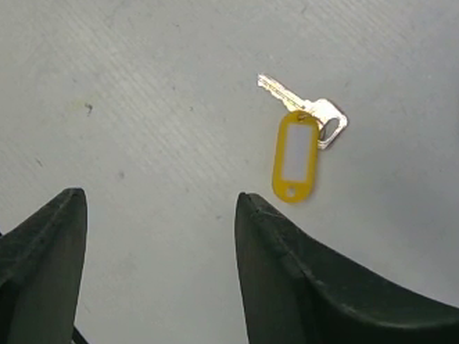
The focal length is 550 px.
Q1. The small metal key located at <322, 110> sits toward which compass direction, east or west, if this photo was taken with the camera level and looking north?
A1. east

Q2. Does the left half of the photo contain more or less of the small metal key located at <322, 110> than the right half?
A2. less

